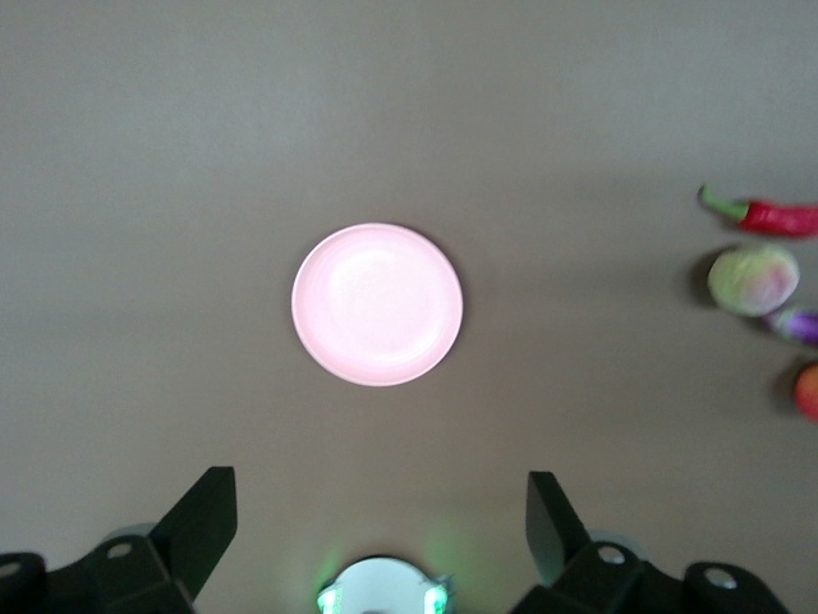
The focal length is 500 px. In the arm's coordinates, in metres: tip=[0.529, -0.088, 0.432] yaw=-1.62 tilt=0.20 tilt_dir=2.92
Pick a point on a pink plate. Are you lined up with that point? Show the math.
Pink plate: pixel (377, 305)
Where the gripper would land: (415, 261)
Offset right in the picture ≈ -0.047 m
Offset up in the picture ≈ -0.053 m
Picture right, in the arm's axes = (cos(yaw), sin(yaw)) = (cos(-1.62), sin(-1.62)) = (-0.049, -0.999)
Picture up, in the arm's axes = (-sin(yaw), cos(yaw)) = (0.999, -0.049)
Move = offset right · picture right + offset up · picture up = -0.047 · (-0.049, -0.999) + (-0.053) · (0.999, -0.049) = (-0.051, 0.050) m
Goal = tip + move = (0.529, -0.088) + (-0.051, 0.050) = (0.478, -0.038) m
Distance to move = √((-0.051)² + 0.050²) = 0.071 m
Lined up (within 0.02 m)? 0.071 ≥ 0.02, so no
